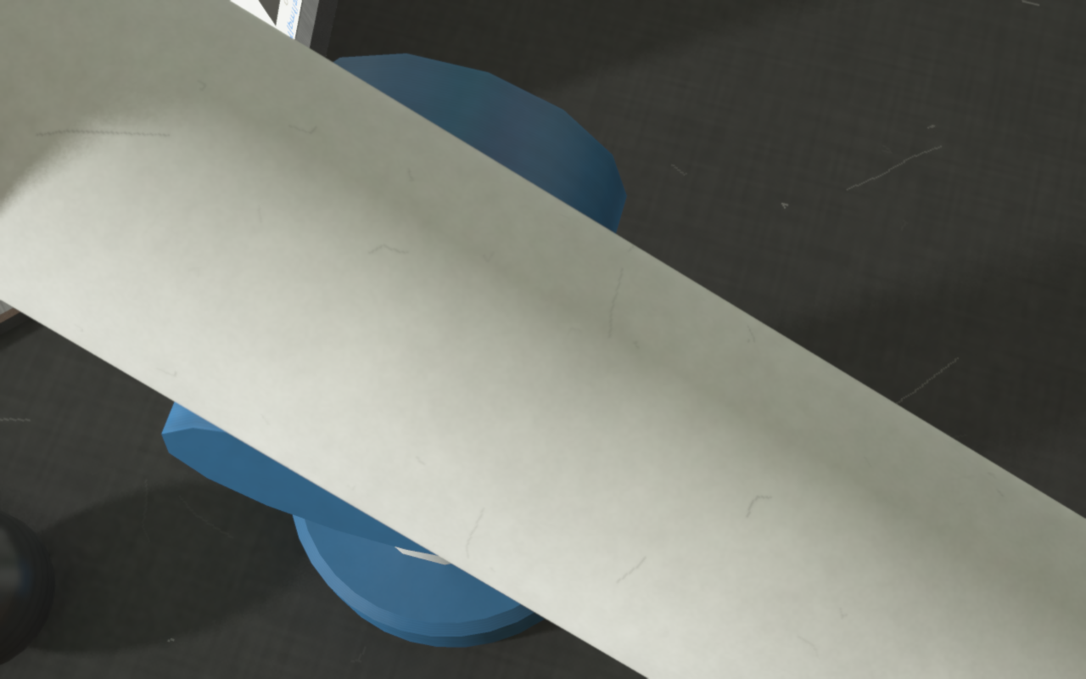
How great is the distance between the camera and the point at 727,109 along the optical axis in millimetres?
527

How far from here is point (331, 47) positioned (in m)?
0.540

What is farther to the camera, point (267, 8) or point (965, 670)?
point (267, 8)

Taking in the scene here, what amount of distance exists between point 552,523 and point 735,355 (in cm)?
4.2

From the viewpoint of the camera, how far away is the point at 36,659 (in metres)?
0.450

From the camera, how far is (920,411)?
47.9cm

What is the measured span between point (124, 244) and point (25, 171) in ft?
0.061

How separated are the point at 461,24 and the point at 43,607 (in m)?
0.288

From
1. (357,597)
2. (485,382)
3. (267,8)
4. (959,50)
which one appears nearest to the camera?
(485,382)

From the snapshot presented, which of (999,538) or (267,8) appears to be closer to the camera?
(999,538)

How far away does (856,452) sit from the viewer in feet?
0.685

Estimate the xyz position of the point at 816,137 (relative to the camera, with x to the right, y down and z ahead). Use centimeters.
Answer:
(11.4, -8.4, 52.2)

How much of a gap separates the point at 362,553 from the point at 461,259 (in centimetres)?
24.6

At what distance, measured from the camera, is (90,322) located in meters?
0.207

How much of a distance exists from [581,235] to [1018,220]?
348mm

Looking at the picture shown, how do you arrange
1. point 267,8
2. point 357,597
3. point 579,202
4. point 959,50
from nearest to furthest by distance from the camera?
point 579,202
point 357,597
point 267,8
point 959,50

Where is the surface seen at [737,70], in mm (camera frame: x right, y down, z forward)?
(83, -114, 534)

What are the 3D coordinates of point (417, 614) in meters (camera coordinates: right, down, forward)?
(-0.042, 0.091, 0.419)

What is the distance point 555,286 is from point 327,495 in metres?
0.111

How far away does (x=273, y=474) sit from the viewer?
285mm

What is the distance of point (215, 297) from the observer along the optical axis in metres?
0.197

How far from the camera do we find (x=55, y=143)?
0.638ft
